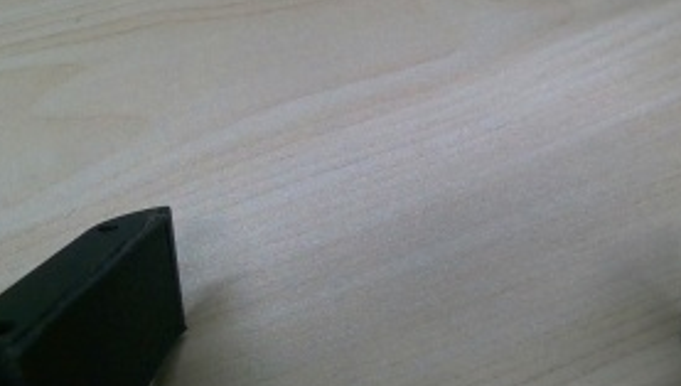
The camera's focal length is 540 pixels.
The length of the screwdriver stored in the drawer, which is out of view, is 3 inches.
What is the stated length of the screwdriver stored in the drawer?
The stated length of the screwdriver is 3 inches.
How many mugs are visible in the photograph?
There are zero mugs visible in the photograph.
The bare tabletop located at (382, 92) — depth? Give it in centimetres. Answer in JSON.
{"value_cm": 12.4}
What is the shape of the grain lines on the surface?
Long, gently curving streaks
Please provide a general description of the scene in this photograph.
The photograph shows a pale surface with a wood grain, seen from close above and mostly empty. A dark, angular part extends into the lower left corner and appears to be part of the gripper. The image is somewhat blurry, and there are soft shadows on the surface.
